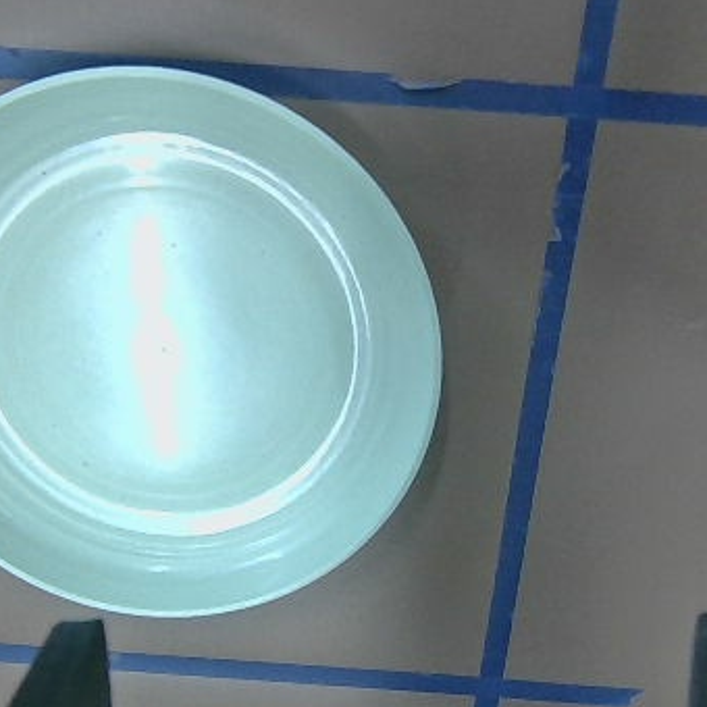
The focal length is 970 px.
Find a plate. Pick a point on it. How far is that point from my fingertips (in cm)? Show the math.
Where the fingertips would meet: pixel (398, 640), depth ≈ 15.9 cm
Plate: pixel (152, 335), depth ≈ 34.6 cm
Ahead = object depth - fingertip depth = 34.6 - 15.9 = 18.7 cm
Right of the fingertips ≈ -7.4 cm
Down from the fingertips ≈ -6.3 cm
Distance = sqrt(ahead^2 + right^2 + down^2) = sqrt(18.7^2 + (-7.4)^2 + (-6.3)^2) = 21.1 cm
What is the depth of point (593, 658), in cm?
40.1
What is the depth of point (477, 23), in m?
0.308
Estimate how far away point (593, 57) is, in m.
0.311
